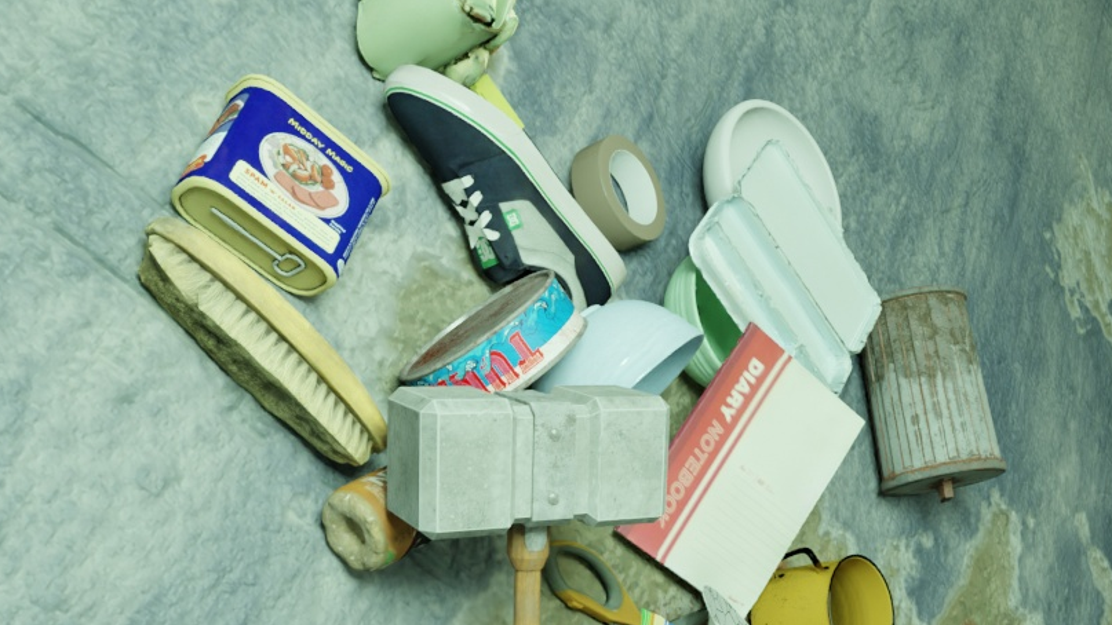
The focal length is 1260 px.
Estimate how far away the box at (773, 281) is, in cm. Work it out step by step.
Edge pixels: (719, 200), (841, 391)
Real size ≈ 20.3 cm
Size in pixels = √((841 − 719)² + (391 − 200)²) = 227 px
Depth = focal length × real size / size in pixels = 1260 × 20.3 / 227 = 112.7 cm
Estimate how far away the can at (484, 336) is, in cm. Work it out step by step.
Edge pixels: (401, 384), (556, 275)
Real size ≈ 13.3 cm
Size in pixels = √((556 − 401)² + (384 − 275)²) = 189 px
Depth = focal length × real size / size in pixels = 1260 × 13.3 / 189 = 88.7 cm
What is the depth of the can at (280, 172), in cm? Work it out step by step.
Edge pixels: (206, 134), (356, 243)
Real size ≈ 12.1 cm
Size in pixels = √((356 − 206)² + (243 − 134)²) = 185 px
Depth = focal length × real size / size in pixels = 1260 × 12.1 / 185 = 82.4 cm
